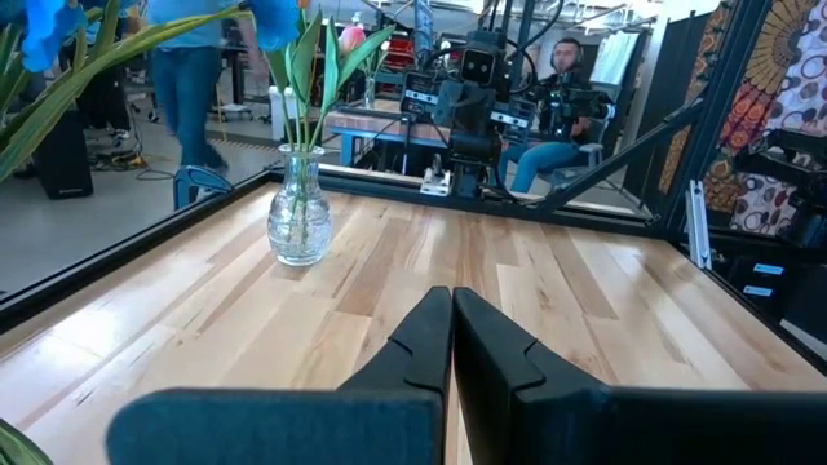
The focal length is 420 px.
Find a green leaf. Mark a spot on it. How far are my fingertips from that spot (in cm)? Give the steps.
Where the fingertips would meet: at (455, 309), depth ≈ 11.0 cm
Green leaf: at (371, 44), depth ≈ 47.0 cm
Forward = object depth - fingertip depth = 47.0 - 11.0 = 36.0 cm
Right of the fingertips ≈ -6.1 cm
Down from the fingertips ≈ -23.5 cm
Total distance = sqrt(forward^2 + right^2 + down^2) = sqrt(36.0^2 + (-6.1)^2 + (-23.5)^2) = 43.4 cm
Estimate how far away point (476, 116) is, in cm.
54.4
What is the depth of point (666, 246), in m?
0.711
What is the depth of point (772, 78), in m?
2.480
